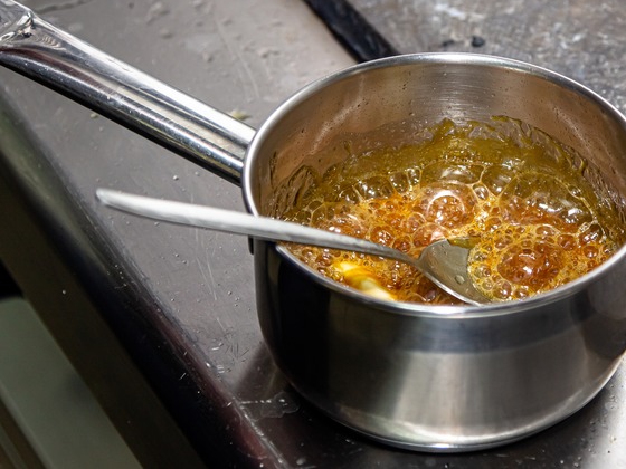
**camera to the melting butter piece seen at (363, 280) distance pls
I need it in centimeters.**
60.2 centimeters.

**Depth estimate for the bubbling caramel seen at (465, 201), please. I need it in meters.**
0.667 meters.

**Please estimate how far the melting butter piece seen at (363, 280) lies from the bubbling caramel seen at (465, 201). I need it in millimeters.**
86 millimeters.

